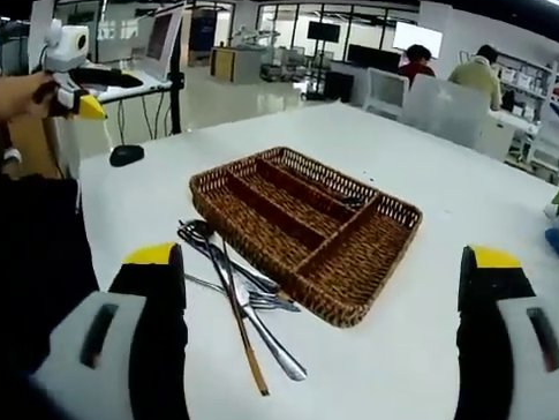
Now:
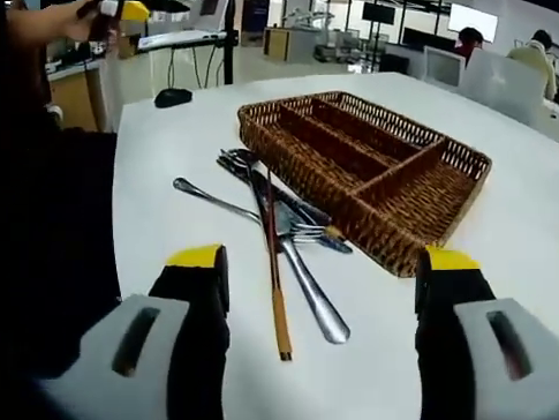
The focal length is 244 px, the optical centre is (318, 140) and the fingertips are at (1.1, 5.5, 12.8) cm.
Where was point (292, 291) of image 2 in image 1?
[259, 346]
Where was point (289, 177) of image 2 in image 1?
[242, 248]
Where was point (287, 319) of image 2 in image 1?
[260, 367]
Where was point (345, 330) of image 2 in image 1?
[303, 371]
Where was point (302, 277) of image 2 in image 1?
[265, 335]
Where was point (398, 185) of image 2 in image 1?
[335, 247]
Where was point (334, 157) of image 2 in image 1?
[278, 224]
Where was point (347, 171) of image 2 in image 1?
[290, 236]
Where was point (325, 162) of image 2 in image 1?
[271, 228]
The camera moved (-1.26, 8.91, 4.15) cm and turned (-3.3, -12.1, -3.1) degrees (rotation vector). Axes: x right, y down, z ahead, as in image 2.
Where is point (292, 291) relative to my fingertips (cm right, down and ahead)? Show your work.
Same point in image 1: (259, 346)
Lens distortion: too large to triangulate
Depth ≈ 16.9 cm
Right of the camera ≈ -2.1 cm
Down from the camera ≈ 12.1 cm
Offset = (right, down, depth) - fingertips = (-2.1, 12.1, 16.9) - (1.1, 5.5, 12.8) = (-3.2, 6.6, 4.1) cm
Between the fingers? no
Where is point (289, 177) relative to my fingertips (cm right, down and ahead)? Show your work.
Same point in image 1: (242, 248)
Lens distortion: too large to triangulate
Depth ≈ 29.8 cm
Right of the camera = (x - centre x) × depth / focal length = (289 - 318) × 29.8 / 244 = -3.5 cm
Down from the camera = (y - centre y) × depth / focal length = (177 - 140) × 29.8 / 244 = 4.5 cm
Offset = (right, down, depth) - fingertips = (-3.5, 4.5, 29.8) - (1.1, 5.5, 12.8) = (-4.6, -1.0, 17.0) cm
Between the fingers? no
